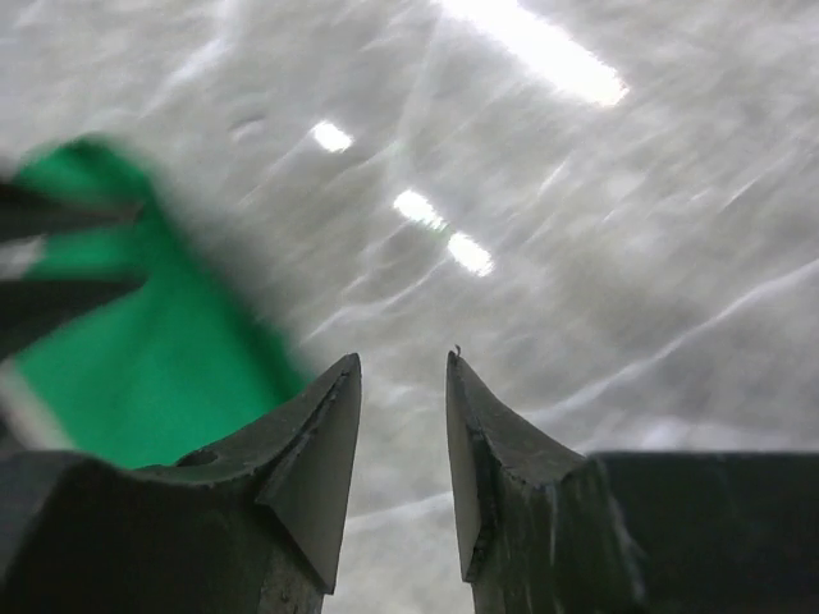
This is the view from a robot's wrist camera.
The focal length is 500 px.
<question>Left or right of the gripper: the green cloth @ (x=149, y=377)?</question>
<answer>Left, as far as I can tell.</answer>
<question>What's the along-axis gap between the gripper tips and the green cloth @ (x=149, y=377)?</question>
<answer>I'd say 7.8 cm.</answer>
